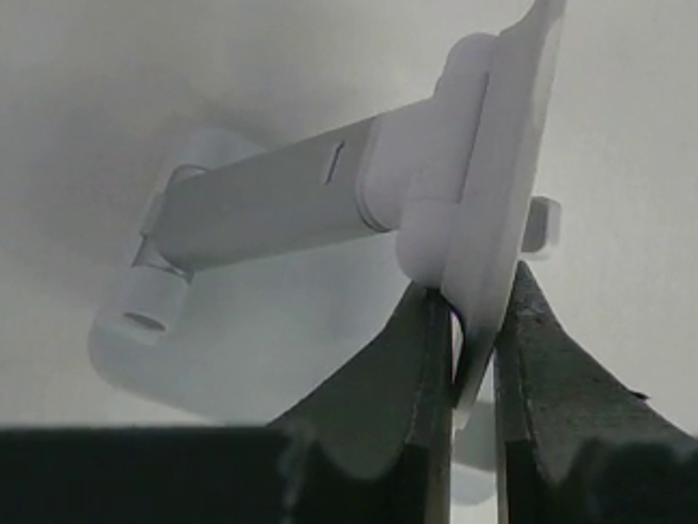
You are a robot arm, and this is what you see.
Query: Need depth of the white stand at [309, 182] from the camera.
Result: 15.6 centimetres
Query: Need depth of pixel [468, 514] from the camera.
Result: 25.8 centimetres
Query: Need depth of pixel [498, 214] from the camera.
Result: 11.5 centimetres
